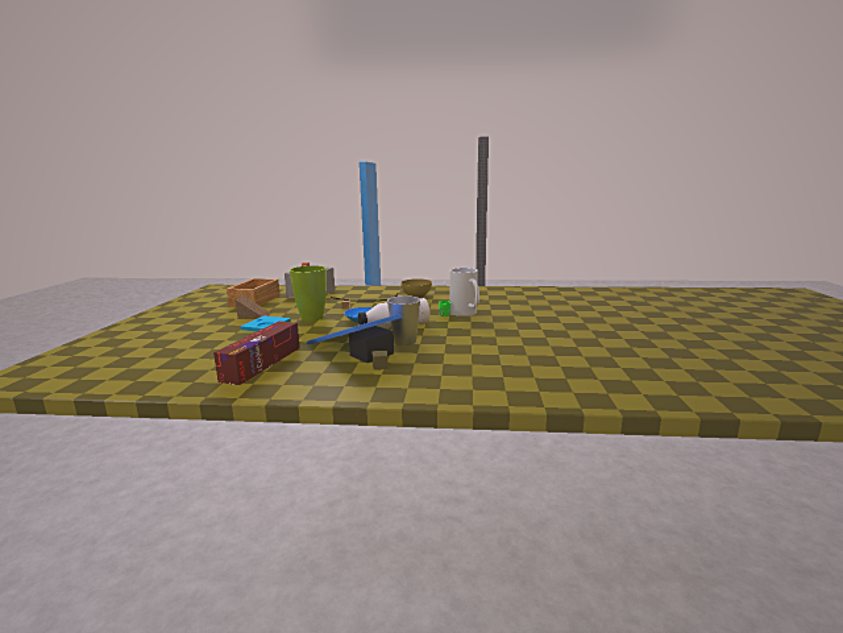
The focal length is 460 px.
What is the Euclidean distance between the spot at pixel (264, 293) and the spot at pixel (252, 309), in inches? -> Around 6 inches.
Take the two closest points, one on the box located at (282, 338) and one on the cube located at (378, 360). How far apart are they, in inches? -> Around 7 inches.
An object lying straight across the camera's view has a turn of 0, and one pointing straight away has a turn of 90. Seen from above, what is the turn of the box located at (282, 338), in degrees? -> Around 72°.
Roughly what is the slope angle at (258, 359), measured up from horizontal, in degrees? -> Around 90°.
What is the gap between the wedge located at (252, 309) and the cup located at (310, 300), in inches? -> Around 3 inches.
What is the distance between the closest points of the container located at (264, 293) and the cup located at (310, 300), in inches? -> Around 6 inches.
